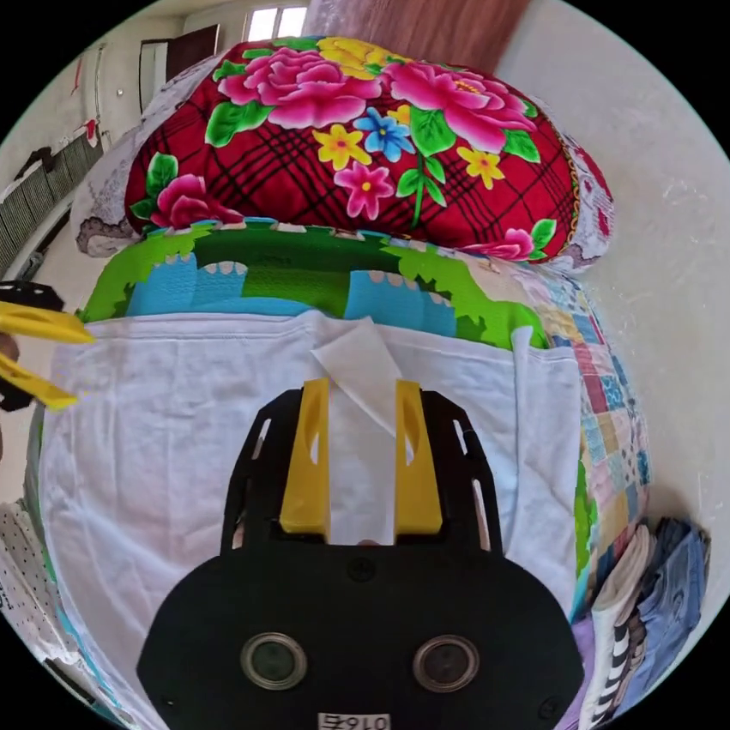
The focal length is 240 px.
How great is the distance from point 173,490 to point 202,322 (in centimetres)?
12.7

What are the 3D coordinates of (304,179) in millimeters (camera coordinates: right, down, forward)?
(-57, -179, 190)

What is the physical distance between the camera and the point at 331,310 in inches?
7.89

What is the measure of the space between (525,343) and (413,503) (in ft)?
0.82

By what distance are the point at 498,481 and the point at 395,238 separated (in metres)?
0.27

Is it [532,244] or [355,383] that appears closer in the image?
[355,383]

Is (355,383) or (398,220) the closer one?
(355,383)

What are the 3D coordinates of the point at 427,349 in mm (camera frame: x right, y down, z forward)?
(54, -14, 205)

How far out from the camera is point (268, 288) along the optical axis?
19.5cm

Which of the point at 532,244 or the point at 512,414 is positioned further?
the point at 532,244

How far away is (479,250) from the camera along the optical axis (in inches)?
11.18

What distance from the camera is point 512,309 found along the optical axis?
0.875ft

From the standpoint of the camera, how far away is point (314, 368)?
17.2 cm

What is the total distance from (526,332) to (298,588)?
305mm

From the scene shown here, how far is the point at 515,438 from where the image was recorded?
18.6 cm

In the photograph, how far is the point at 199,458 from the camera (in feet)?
0.41

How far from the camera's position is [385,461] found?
0.15 metres

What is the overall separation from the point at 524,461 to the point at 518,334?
0.14m

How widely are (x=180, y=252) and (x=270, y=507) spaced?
0.26 metres

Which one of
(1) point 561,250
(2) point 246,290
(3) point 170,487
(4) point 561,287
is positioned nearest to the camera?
(3) point 170,487

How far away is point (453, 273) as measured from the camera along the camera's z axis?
10.39 inches

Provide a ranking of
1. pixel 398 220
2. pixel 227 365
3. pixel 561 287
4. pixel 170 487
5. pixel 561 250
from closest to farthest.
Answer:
1. pixel 170 487
2. pixel 227 365
3. pixel 398 220
4. pixel 561 250
5. pixel 561 287

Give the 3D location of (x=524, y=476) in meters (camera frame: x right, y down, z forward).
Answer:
(0.140, 0.094, 0.168)
